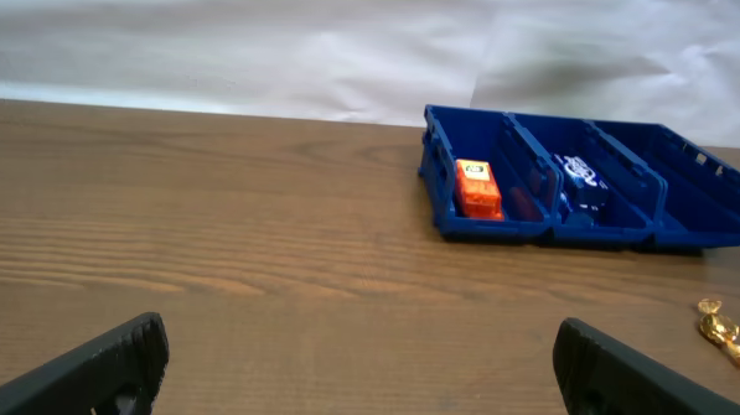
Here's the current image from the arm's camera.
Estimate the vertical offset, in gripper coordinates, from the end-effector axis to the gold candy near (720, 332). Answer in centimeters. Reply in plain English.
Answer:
The up/down offset of the gold candy near (720, 332) from the tool axis, in the gripper's frame, is 16.2 centimeters down.
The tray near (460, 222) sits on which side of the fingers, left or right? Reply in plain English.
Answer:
The tray near (460, 222) lies to the gripper's right.
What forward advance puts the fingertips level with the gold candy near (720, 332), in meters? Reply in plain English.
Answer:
The approach depth from the fingertips to the gold candy near (720, 332) is about 0.177 meters.
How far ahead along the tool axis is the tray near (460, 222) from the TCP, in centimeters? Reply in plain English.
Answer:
Counting only the direction the gripper points, the tray near (460, 222) is ahead of the jaw tips by 25.8 centimeters.
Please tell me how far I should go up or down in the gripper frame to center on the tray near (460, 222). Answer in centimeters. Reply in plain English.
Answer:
The gripper's vertical error to the tray near (460, 222), expressed in its own frame, is 11.7 centimeters down.
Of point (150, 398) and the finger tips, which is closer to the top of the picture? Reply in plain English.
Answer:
The finger tips are closer to the top edge than point (150, 398).
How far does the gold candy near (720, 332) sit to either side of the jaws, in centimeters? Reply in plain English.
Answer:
I need to move sideways to line up with the gold candy near (720, 332), and the move is 27.7 centimeters right.
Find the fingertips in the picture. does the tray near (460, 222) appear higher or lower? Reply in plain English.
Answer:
The tray near (460, 222) is higher in the picture.
